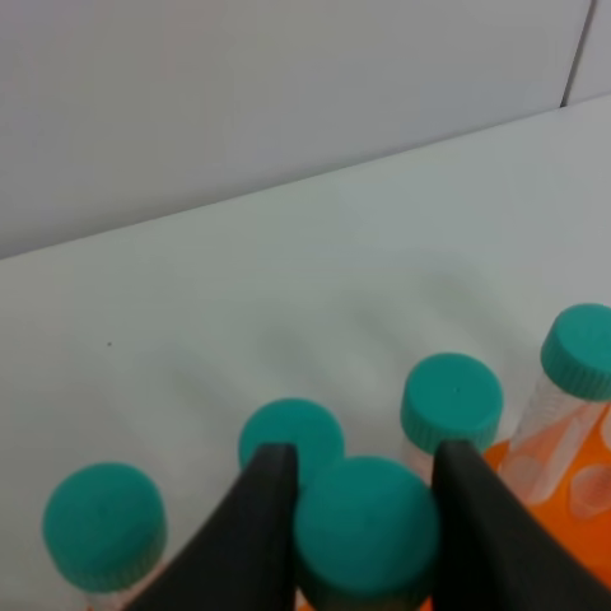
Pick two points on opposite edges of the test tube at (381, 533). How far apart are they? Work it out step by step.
Physical span ≈ 1.9 cm
Opposite edges: (294, 533), (438, 533)
Span in the image = 438 - 294 = 144 px
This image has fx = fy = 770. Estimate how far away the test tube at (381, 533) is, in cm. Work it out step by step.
Distance from the camera = focal length · physical span / span in the image = 770 · 1.9 / 144 = 10.2 cm
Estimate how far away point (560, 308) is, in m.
0.35
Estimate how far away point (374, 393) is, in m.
0.31
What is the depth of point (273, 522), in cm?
9.5
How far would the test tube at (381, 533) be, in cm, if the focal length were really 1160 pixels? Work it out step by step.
Distance from the camera = focal length · physical span / span in the image = 1160 · 1.9 / 144 = 15.3 cm
